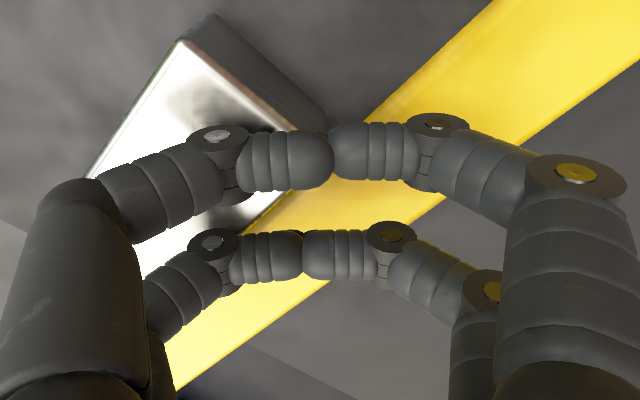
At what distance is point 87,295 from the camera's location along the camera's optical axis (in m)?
0.055

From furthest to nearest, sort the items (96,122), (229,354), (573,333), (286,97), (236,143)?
1. (229,354)
2. (96,122)
3. (286,97)
4. (236,143)
5. (573,333)

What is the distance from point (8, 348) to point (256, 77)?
0.084 metres

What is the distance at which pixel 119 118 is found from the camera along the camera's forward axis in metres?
0.139

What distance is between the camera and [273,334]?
215 mm

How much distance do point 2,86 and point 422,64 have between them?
0.469ft

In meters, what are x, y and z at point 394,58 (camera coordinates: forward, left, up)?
(0.126, -0.024, 0.046)

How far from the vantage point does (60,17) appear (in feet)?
0.393

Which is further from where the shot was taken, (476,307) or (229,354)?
(229,354)

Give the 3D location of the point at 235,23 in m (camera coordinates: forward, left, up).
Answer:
(0.120, 0.026, 0.055)

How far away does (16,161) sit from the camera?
0.151 m

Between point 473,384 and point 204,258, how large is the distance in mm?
78

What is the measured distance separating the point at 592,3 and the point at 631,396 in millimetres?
115

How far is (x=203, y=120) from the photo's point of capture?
105 mm

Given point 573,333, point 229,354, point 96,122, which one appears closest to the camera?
point 573,333

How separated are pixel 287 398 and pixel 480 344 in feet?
0.726

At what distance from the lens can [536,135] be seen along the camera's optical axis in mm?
141

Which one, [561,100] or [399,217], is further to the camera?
[399,217]

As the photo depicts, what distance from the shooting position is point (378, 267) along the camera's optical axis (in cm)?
11.9

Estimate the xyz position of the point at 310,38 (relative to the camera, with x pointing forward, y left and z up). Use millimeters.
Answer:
(122, 3, 51)

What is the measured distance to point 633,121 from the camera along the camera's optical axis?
0.138 metres

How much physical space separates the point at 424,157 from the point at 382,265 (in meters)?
0.037

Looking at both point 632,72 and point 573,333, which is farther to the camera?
point 632,72
